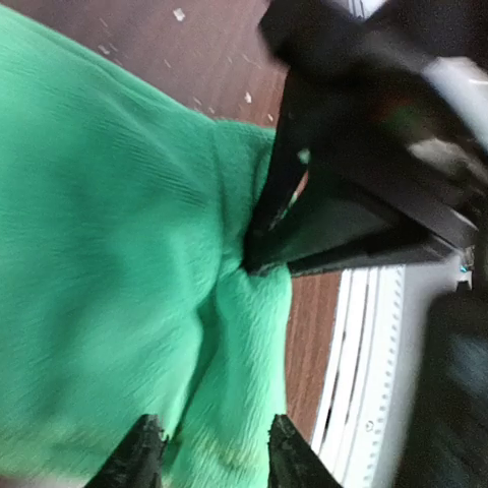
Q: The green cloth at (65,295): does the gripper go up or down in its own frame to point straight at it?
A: up
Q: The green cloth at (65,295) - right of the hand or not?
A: no
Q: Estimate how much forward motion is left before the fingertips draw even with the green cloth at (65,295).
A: ~2.6 centimeters
